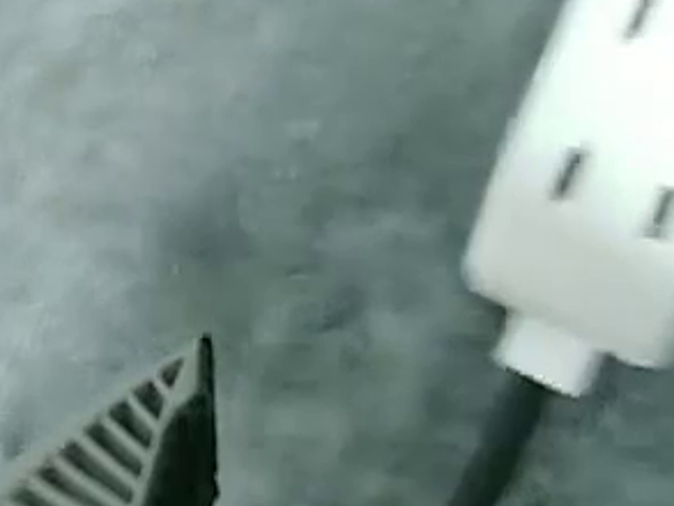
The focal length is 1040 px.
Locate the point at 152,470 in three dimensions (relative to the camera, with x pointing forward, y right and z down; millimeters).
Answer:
(100, -18, 21)

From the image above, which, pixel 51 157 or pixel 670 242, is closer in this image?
pixel 670 242

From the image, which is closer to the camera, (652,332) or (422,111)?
(652,332)

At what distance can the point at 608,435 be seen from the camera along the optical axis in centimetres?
14.6

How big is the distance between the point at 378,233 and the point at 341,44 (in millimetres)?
30

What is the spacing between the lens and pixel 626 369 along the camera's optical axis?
0.15 meters

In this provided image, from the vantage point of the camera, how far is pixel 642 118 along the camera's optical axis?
0.13 meters

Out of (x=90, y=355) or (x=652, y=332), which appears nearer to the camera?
(x=652, y=332)

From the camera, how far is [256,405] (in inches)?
6.24

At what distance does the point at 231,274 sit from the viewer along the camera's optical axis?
16.1 centimetres

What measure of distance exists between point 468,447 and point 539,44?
0.197 ft

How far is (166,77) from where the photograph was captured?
16.7 cm

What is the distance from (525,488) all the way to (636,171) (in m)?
0.05

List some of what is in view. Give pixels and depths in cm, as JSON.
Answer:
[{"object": "socket", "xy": [645, 157], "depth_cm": 12.9}]

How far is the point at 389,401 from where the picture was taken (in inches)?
6.06

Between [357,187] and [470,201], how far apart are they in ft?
0.06

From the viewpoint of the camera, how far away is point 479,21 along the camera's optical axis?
15.6 cm

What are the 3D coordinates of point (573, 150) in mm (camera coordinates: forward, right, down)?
(131, 30, -13)
